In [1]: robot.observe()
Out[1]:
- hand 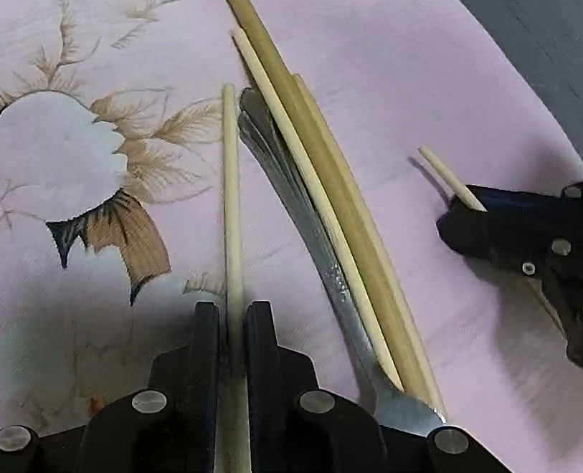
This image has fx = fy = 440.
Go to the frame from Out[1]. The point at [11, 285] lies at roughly 0.103 metres from the camera.
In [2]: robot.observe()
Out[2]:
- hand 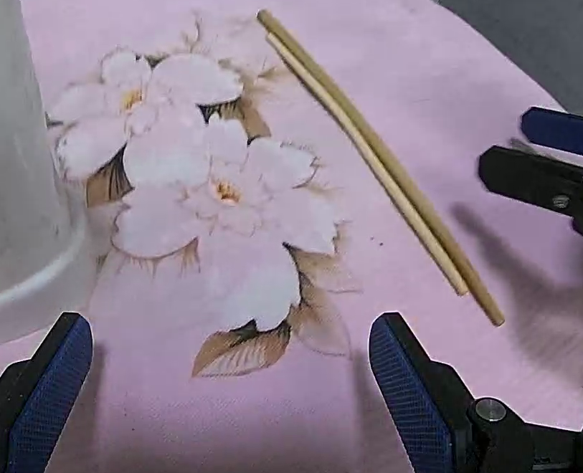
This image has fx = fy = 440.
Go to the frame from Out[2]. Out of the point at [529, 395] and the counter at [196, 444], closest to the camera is the counter at [196, 444].
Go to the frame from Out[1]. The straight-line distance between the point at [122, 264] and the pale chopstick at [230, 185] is 0.044 metres.
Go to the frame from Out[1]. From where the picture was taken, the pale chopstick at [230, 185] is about 0.141 metres away.
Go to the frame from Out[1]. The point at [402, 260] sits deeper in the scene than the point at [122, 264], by 0.030 metres.
